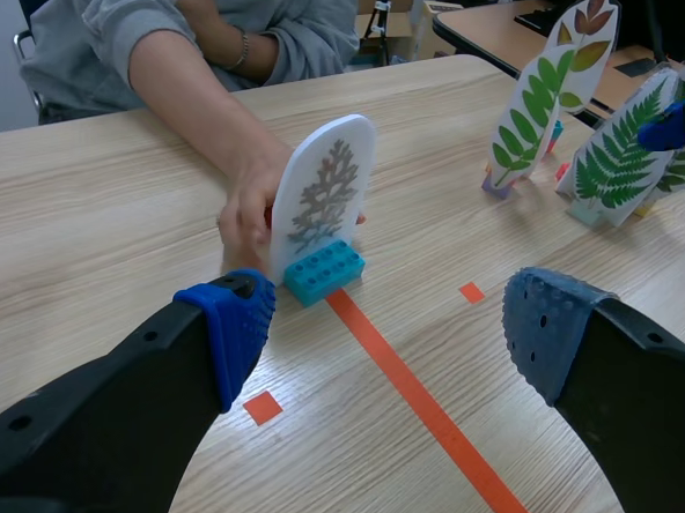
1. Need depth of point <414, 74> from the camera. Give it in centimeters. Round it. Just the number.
72
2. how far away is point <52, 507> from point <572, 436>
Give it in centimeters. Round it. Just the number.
37
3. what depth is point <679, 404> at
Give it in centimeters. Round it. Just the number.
7
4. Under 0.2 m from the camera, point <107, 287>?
No
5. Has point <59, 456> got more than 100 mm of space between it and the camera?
No
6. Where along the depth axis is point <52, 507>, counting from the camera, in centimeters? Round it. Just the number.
5
